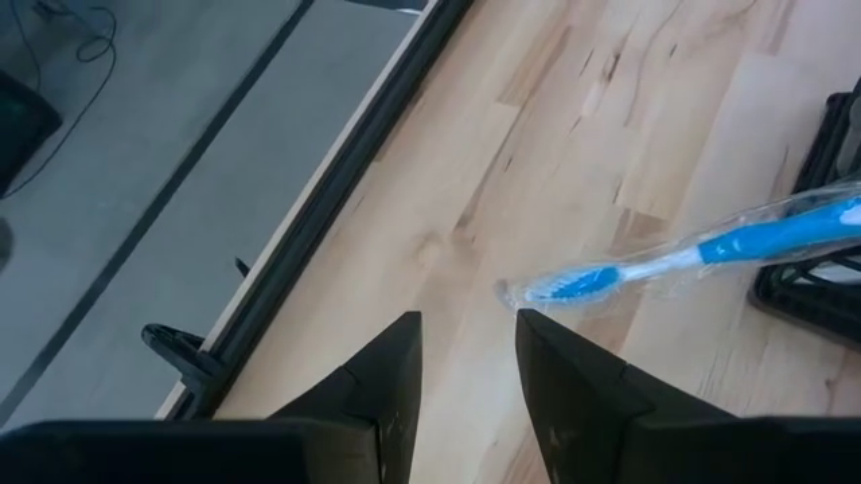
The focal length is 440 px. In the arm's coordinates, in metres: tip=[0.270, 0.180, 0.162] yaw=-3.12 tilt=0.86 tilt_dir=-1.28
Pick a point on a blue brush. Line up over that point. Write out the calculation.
Blue brush: at (829, 223)
Spot straight below the gripper: (539, 405)
Gap right in the picture ≈ 0.115 m
Gap up in the picture ≈ 0.043 m
Picture right, in the arm's axes = (cos(yaw), sin(yaw)) = (cos(-3.12), sin(-3.12)) = (-1.000, -0.022)
Picture up, in the arm's axes = (-sin(yaw), cos(yaw)) = (0.022, -1.000)
Move = gap right * picture right + gap up * picture up = 0.115 * (-1.000, -0.022) + 0.043 * (0.022, -1.000) = (-0.114, -0.046) m
Target = tip + move = (0.270, 0.180) + (-0.114, -0.046) = (0.156, 0.134) m
Length of the move = sqrt((-0.114)^2 + (-0.046)^2) = 0.123 m
Lined up to begin with (within 0.02 m)? 0.123 >= 0.02, so no
